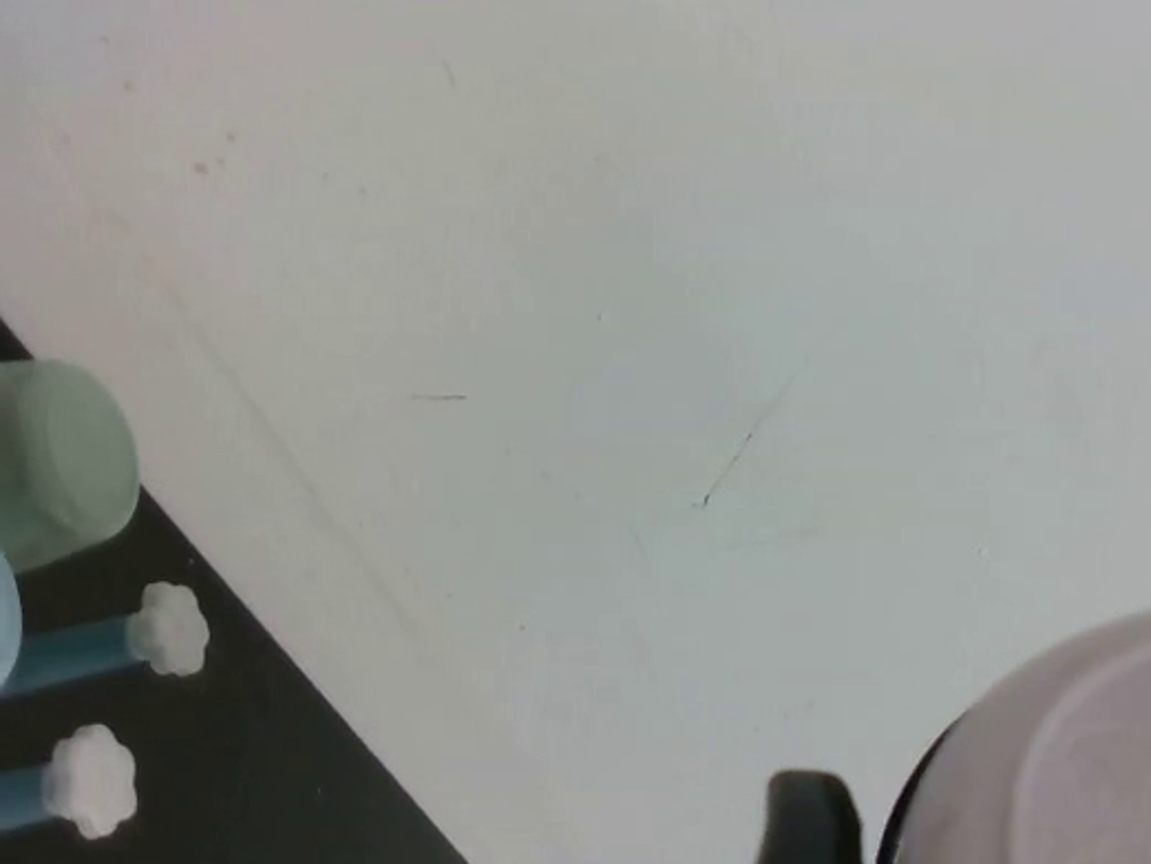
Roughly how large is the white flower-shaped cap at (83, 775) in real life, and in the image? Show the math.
True size ≈ 2.5 cm
Edges: (58, 748), (122, 818)
Size in pixels = √((122 - 58)² + (818 - 748)²) = 95 px
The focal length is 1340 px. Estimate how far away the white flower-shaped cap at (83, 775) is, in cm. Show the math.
Distance = focal length · true size / size in pixels = 1340 · 2.5 / 95 = 35.3 cm
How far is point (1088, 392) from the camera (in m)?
0.46
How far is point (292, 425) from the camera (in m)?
0.49
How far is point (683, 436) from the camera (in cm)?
48.1
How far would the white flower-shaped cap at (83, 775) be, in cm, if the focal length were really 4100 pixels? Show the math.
Distance = focal length · true size / size in pixels = 4100 · 2.5 / 95 = 107.9 cm
